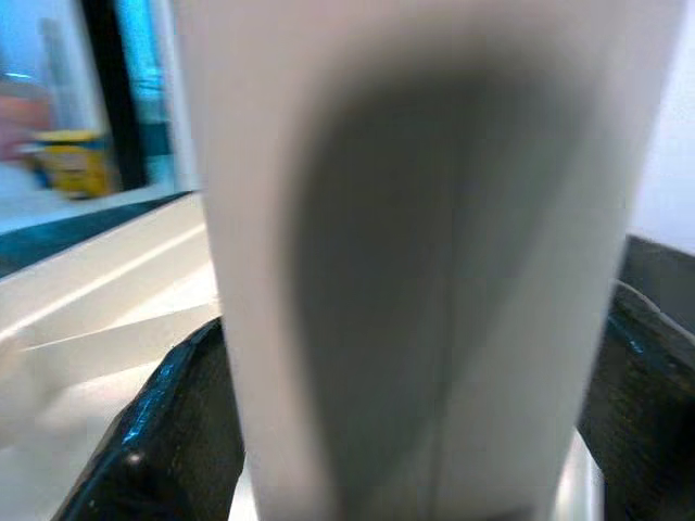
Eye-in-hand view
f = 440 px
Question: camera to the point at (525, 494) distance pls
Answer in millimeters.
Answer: Looks like 64 millimeters.

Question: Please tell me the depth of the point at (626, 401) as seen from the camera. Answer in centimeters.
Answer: I'd estimate 6.6 centimeters.

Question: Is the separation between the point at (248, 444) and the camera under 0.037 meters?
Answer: no

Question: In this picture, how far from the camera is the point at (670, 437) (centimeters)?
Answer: Around 6.0 centimeters.

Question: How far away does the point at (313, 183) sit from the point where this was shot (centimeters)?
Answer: The depth is 4.5 centimeters.

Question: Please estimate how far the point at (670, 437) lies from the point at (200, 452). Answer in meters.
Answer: It's about 0.067 meters.

